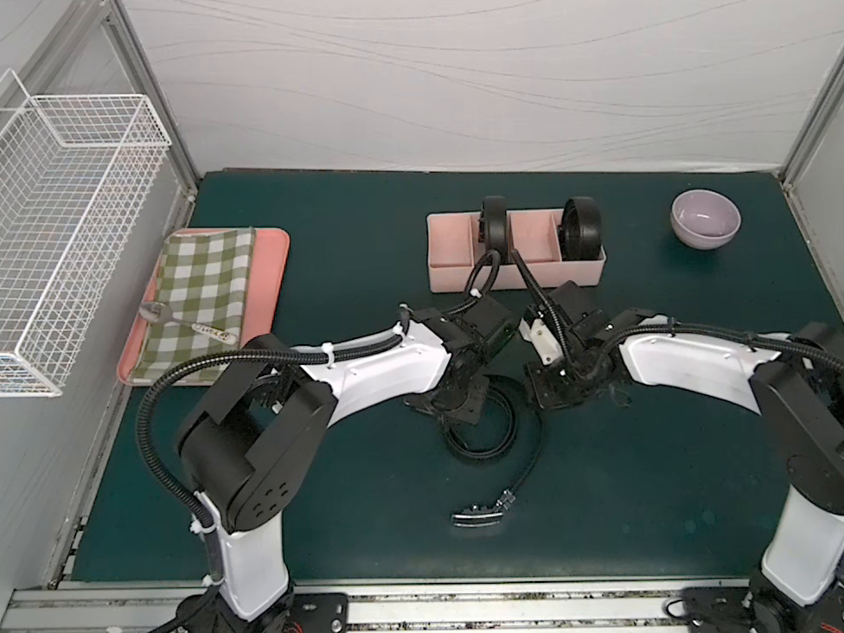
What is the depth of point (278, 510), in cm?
50.3
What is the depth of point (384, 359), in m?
0.58
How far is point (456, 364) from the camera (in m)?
0.67
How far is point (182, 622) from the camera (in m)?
0.61
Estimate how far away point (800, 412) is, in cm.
49.4
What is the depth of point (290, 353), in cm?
52.7
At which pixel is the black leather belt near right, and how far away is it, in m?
(492, 228), 0.985 m
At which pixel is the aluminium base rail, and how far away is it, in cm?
(66, 627), 76.1 cm
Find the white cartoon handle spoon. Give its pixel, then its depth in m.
(155, 311), 1.001 m
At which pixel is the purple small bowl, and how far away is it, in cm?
(700, 219), 113.8 cm
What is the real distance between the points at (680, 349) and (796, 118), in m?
0.77
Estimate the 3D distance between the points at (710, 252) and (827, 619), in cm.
56.4
